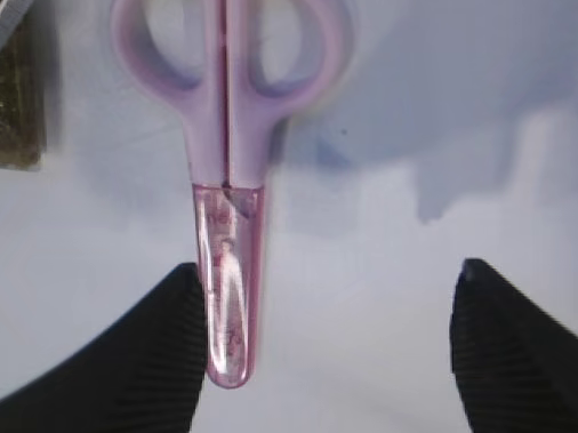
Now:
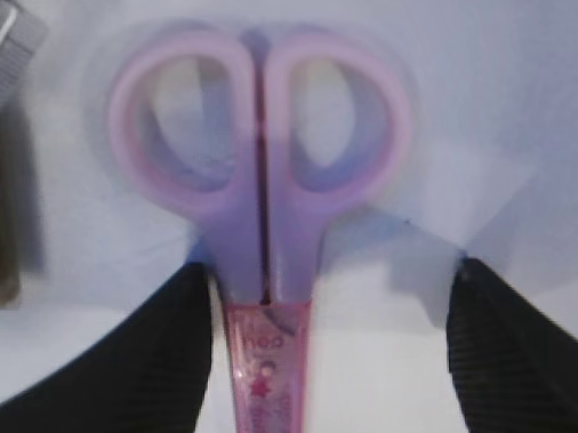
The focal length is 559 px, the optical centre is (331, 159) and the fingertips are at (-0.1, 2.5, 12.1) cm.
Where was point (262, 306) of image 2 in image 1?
[223, 189]
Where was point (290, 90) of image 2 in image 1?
[248, 10]
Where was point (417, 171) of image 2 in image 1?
[350, 88]
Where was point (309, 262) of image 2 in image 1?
[260, 154]
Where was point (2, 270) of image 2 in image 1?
[27, 136]
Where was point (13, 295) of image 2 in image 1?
[34, 159]
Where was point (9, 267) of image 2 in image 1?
[32, 136]
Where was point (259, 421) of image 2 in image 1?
[220, 290]
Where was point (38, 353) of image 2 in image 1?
[50, 216]
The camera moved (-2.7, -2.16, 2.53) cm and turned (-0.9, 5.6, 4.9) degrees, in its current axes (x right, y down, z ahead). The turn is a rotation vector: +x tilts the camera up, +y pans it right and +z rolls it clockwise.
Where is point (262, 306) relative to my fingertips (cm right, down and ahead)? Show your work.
Match in image 1: (223, 189)
Lens distortion: small
Without the rotation = (223, 189) rotated by (0.9, -5.6, -4.9) degrees = (168, 193)
Disparity in y = 193 − 306 = -113 px
Pixels from centre = 193 − 159 = 34 px
Depth = (focal length × move down − pixels from centre × move ahead) ÷ disparity = (559 × (-2.16) − 34 × 2.53) ÷ (-113) = (-1207.44 − 86.02) ÷ (-113) = -1293.46 ÷ (-113) = 11.4 cm
Right of the camera = (x − centre x) × depth ÷ focal length = (262 − 331) × 11.4 ÷ 559 = -1.4 cm
Down from the camera = (y − centre y) × depth ÷ focal length = (306 − 159) × 11.4 ÷ 559 = 3.0 cm
From the fingertips = (right, down, depth) − fingertips = (-1.4, 3.0, 11.4) − (-0.1, 2.5, 12.1) = (-1.3, 0.5, -0.7) cm
Is that point where the fingertips would close? yes
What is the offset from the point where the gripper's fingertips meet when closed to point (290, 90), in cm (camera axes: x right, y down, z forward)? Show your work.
Match in image 1: (248, 10)
Lens distortion: small
Without the rotation = (248, 10) rotated by (0.9, -5.6, -4.9) degrees = (177, 8)
Disparity in x = 177 − 290 = -113 px
Pixels from centre = 177 − 331 = -154 px
Depth = (focal length × move right − pixels from centre × move ahead) ÷ disparity = (559 × (-2.7) − (-154) × 2.53) ÷ (-113) = (-1509.3 − (-389.62)) ÷ (-113) = -1119.68 ÷ (-113) = 9.9 cm
Right of the camera = (x − centre x) × depth ÷ focal length = (290 − 331) × 9.9 ÷ 559 = -0.7 cm
Down from the camera = (y − centre y) × depth ÷ focal length = (90 − 159) × 9.9 ÷ 559 = -1.2 cm
From the fingertips = (right, down, depth) − fingertips = (-0.7, -1.2, 9.9) − (-0.1, 2.5, 12.1) = (-0.6, -3.7, -2.2) cm
Is that point where the fingertips would close? no
